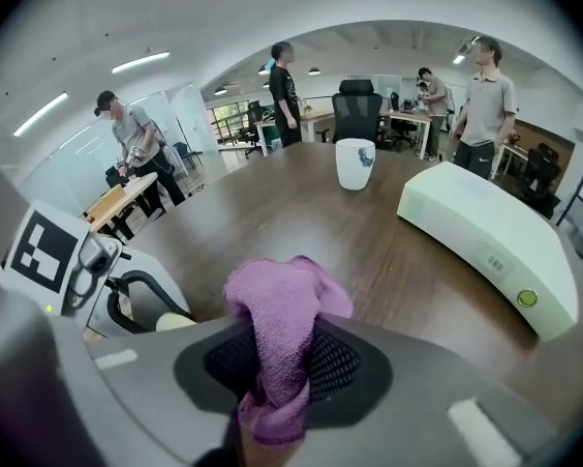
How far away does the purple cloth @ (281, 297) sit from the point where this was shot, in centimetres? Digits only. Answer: 8.5
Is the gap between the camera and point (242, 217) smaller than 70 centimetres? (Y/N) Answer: Y
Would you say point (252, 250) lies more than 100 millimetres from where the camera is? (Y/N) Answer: Y
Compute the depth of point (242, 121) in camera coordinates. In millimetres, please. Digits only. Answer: 4117
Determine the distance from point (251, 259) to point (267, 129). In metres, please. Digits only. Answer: 3.392
